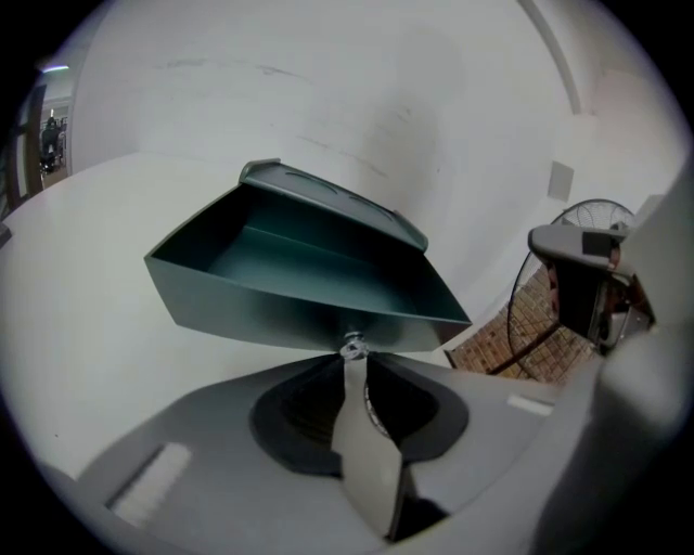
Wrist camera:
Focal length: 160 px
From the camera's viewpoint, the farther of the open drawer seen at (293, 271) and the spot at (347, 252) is the spot at (347, 252).
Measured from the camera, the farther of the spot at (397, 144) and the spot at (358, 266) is the spot at (397, 144).
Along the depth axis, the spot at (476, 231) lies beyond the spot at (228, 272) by 54 cm.
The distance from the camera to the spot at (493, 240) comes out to 72 cm.
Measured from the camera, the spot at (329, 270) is 20 cm away.
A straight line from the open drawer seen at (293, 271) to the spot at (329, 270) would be 4 cm long.
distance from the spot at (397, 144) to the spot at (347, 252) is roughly 43 cm
